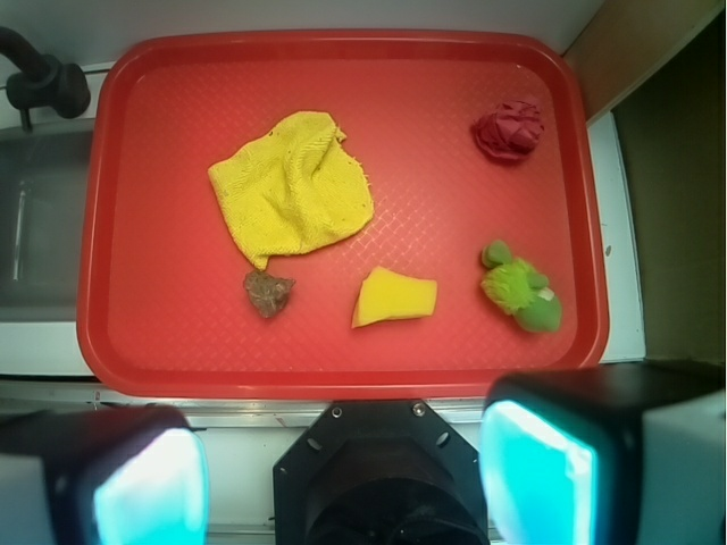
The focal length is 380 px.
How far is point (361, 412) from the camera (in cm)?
27.5
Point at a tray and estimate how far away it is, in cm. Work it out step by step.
Location: (170, 326)
Edges: (86, 215), (596, 215)
Apparent size = 596 - 86 = 510 px
Real size ≈ 40.6 cm
Depth = focal length · real size / apparent size = 380 · 40.6 / 510 = 30.3 cm
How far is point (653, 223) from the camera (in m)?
0.29
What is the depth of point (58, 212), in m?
0.30
